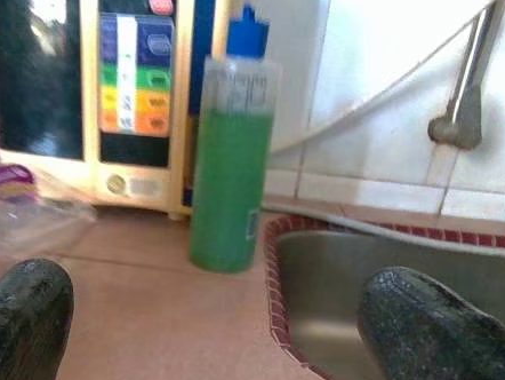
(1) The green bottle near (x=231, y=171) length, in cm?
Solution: 19.8
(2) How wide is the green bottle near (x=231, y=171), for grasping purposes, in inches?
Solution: 2.1
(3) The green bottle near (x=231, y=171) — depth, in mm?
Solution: 352
